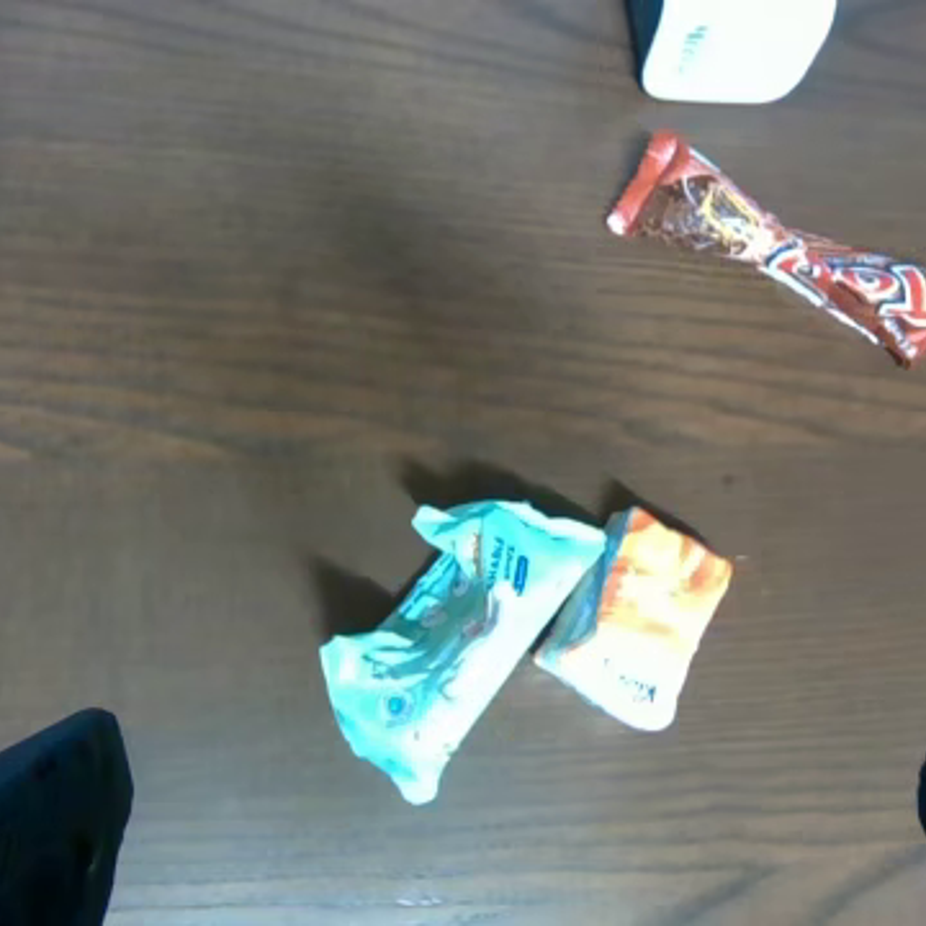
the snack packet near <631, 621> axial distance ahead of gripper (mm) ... 191
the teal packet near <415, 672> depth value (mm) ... 296
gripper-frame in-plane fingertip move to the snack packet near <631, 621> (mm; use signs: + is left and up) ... -42, -123
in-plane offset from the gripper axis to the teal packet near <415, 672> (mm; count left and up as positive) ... 38, -125
